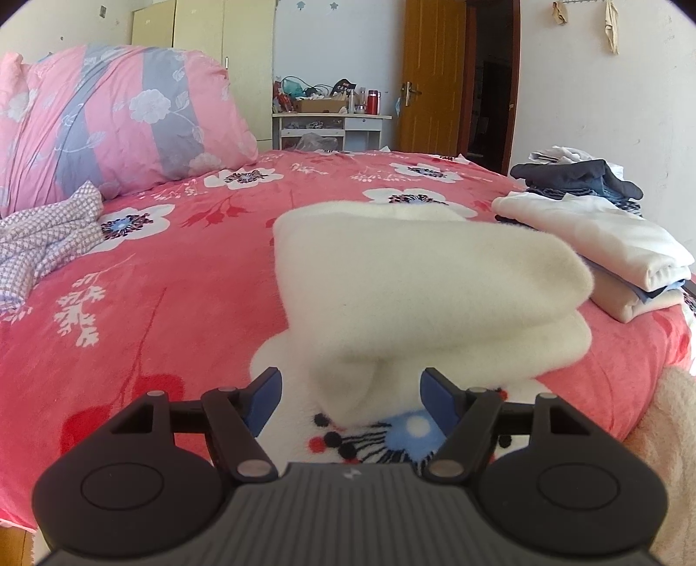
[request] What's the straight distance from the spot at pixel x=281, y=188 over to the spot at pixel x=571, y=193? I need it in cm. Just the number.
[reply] 64.3
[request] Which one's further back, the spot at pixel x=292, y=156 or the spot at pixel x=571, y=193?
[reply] spot at pixel x=292, y=156
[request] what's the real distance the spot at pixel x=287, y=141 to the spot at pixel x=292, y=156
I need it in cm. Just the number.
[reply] 109.6
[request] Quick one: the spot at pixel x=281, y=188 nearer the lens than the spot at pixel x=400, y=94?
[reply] yes
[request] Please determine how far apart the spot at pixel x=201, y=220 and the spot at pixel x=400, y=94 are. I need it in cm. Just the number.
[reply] 230.1
